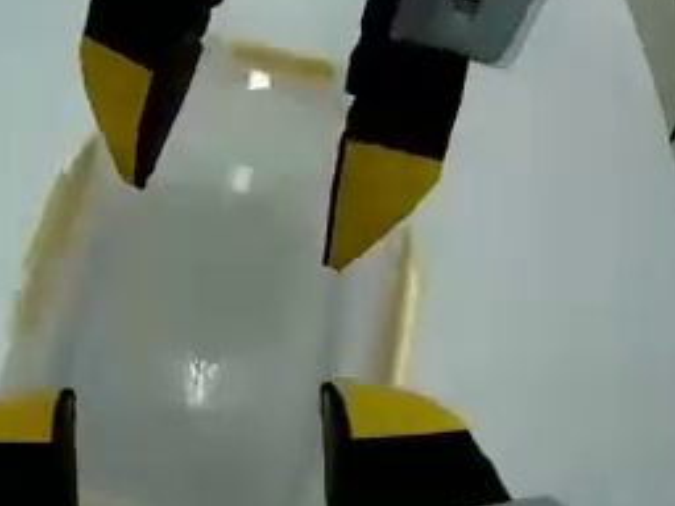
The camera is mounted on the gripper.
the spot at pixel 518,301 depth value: 0.27 meters
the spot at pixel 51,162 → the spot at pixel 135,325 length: 0.09 meters
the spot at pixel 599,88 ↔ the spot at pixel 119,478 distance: 0.35 meters
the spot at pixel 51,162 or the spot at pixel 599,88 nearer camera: The spot at pixel 51,162
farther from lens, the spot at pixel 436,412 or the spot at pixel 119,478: The spot at pixel 119,478
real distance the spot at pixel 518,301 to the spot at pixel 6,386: 0.23 meters
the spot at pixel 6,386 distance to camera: 0.19 meters
